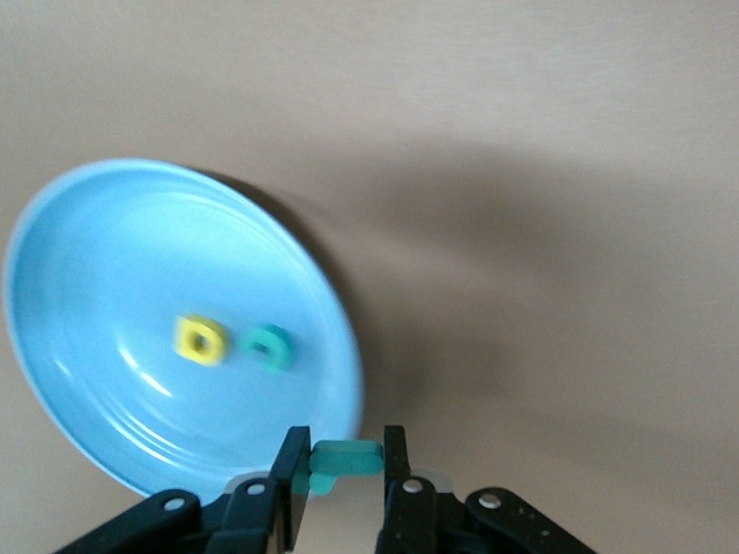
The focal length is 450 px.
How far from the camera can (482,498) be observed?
10.9 centimetres

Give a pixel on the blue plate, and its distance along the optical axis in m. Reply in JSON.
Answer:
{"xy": [94, 289], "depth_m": 0.244}

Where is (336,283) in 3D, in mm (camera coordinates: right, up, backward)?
(-18, -1, -218)

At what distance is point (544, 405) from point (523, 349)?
32 mm

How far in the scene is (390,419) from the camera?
23.6 centimetres

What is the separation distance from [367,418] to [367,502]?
5.8 cm

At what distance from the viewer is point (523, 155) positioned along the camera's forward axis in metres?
0.18

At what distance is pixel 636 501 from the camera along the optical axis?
22.0 centimetres

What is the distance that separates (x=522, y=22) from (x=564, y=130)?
0.04 metres

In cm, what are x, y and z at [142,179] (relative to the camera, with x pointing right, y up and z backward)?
(-10.7, 4.8, -20.6)

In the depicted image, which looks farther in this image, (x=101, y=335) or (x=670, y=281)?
(x=101, y=335)

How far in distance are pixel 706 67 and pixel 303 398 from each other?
0.727 ft

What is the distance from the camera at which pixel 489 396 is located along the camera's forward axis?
8.64 inches

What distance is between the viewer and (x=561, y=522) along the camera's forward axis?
0.23 meters

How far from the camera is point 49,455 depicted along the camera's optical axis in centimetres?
30.7

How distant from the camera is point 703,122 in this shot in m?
0.16

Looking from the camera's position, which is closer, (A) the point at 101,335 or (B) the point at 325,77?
(B) the point at 325,77

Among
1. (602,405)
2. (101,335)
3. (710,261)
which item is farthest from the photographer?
(101,335)
